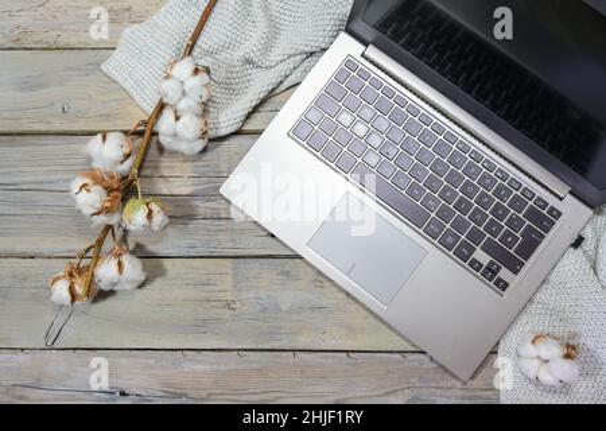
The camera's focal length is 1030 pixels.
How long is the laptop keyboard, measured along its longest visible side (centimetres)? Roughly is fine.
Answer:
roughly 28 cm
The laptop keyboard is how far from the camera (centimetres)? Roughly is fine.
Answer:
roughly 107 cm
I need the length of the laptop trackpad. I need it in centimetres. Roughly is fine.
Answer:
roughly 11 cm
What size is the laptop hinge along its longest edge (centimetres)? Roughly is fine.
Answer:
roughly 26 cm
